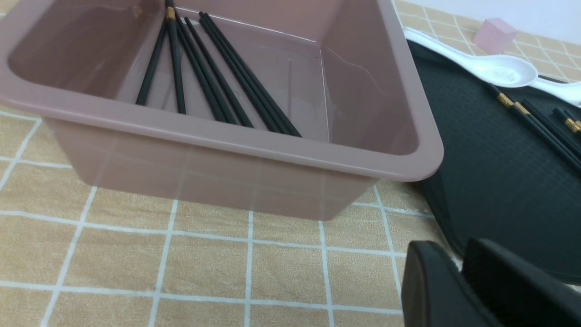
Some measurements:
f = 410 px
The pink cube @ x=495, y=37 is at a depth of 56.6 cm.
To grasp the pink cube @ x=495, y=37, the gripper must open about 4.8 cm.
